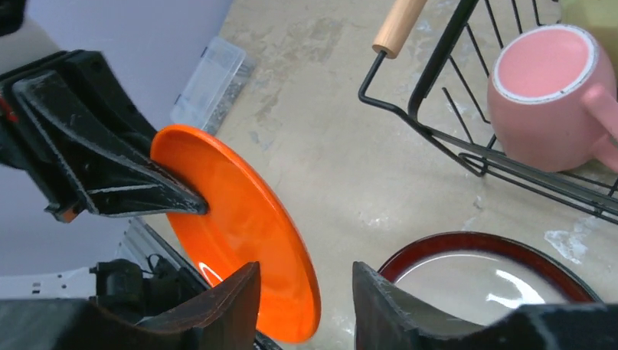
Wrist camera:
am i right that the plate located at (x=240, y=217) is further from camera than the spot at pixel (x=199, y=344)
Yes or no? yes
How much larger is the depth of the spot at pixel (x=429, y=87) than that of the salmon mug located at (x=550, y=94)? 3.3 centimetres
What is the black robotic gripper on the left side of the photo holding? An orange plate
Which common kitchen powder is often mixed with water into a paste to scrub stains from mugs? Baking soda
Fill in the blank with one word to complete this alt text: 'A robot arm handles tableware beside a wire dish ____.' rack
Depth reading at the spot at pixel (x=152, y=165)? 21.8 centimetres
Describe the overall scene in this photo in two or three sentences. A black robotic gripper reaches in from the left, gripping an orange plate above a worn, light-coloured tabletop. A black wire dish rack with a wooden handle holds a pink mug at the upper right, and a pale plate with a dark brown rim sits below it. The fingertips of another gripper show along the bottom edge.
